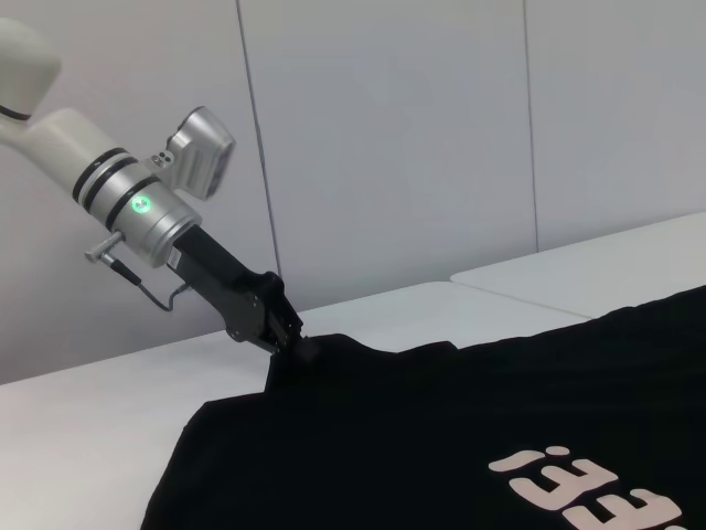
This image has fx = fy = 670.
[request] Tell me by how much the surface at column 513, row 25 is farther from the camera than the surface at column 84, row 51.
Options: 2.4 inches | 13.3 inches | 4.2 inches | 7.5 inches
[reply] 7.5 inches
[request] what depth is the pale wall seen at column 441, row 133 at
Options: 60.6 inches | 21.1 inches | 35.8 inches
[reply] 35.8 inches
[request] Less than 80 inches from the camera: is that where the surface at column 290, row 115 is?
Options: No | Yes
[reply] Yes
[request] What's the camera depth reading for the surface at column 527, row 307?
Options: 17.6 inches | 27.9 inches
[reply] 27.9 inches
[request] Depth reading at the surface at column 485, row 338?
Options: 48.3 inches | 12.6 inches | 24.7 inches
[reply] 24.7 inches
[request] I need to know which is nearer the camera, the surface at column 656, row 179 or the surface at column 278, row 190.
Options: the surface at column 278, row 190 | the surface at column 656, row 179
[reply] the surface at column 278, row 190
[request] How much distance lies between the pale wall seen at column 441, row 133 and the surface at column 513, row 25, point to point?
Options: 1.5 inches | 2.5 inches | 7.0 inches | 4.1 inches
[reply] 7.0 inches
